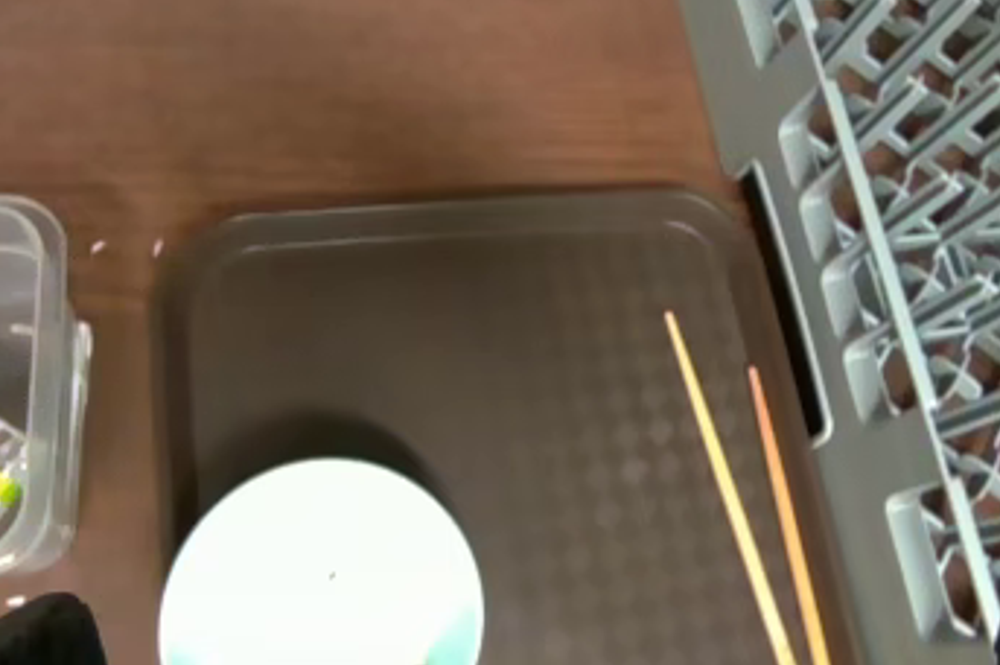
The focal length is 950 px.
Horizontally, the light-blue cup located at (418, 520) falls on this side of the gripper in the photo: left
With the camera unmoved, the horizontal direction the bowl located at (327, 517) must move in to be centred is right.
